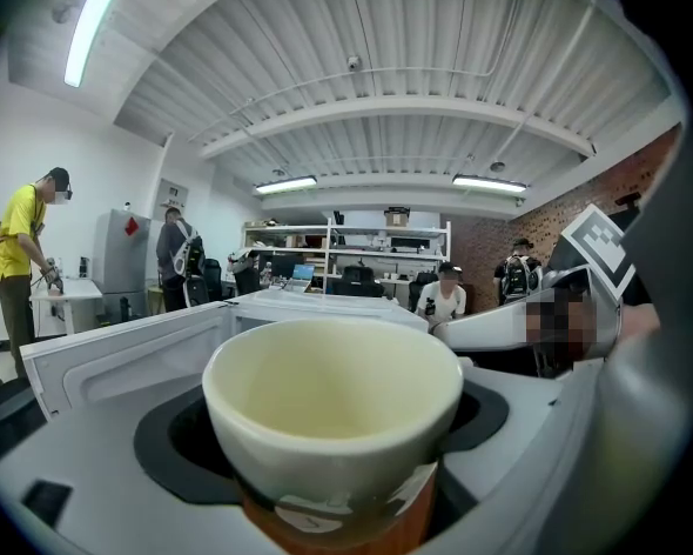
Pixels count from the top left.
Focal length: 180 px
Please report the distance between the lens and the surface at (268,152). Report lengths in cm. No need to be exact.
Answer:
From where the picture was taken, the surface at (268,152) is about 227 cm away.
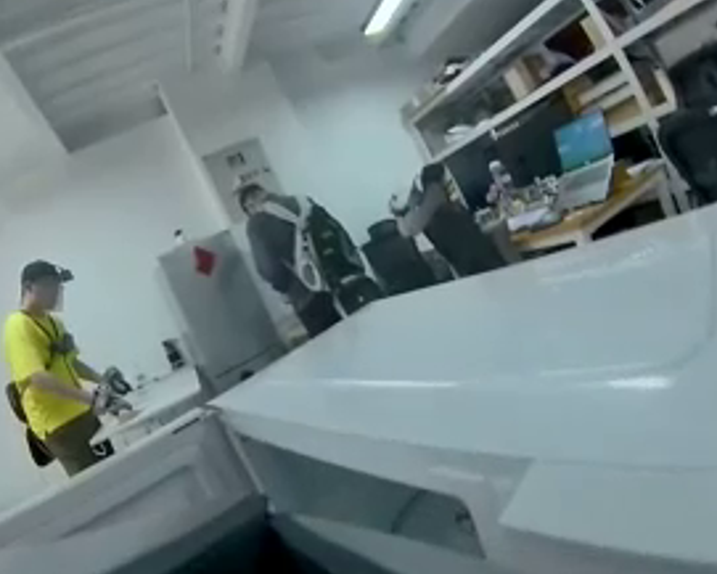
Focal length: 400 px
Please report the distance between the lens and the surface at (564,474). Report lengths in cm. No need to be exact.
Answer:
From where the picture was taken, the surface at (564,474) is about 11 cm away.
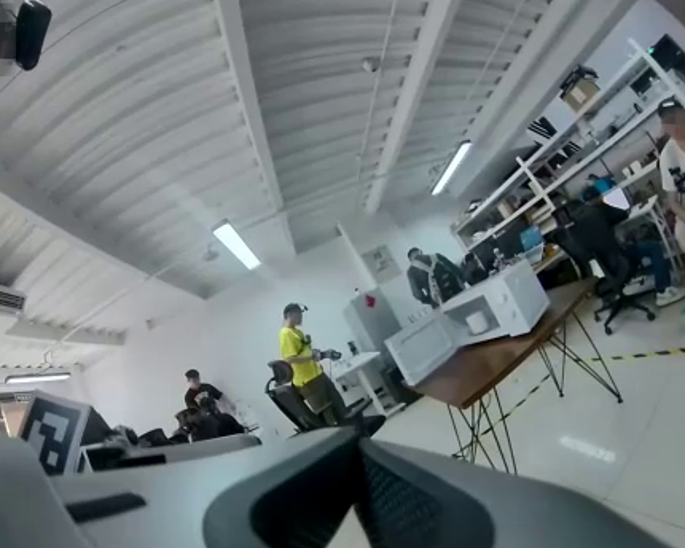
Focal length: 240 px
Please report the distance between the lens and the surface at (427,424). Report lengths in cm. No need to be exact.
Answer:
From where the picture was taken, the surface at (427,424) is about 190 cm away.
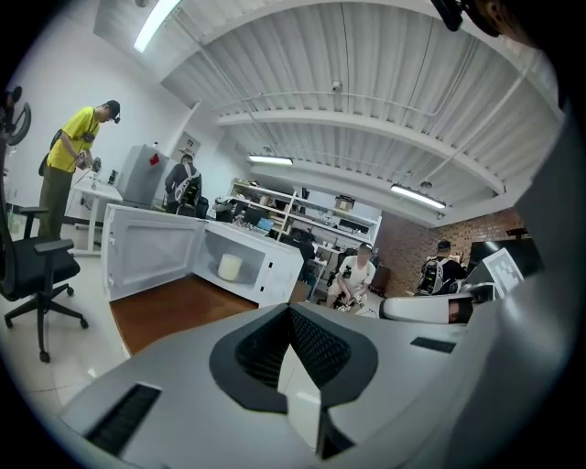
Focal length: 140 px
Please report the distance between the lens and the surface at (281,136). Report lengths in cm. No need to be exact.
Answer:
From where the picture was taken, the surface at (281,136) is about 261 cm away.
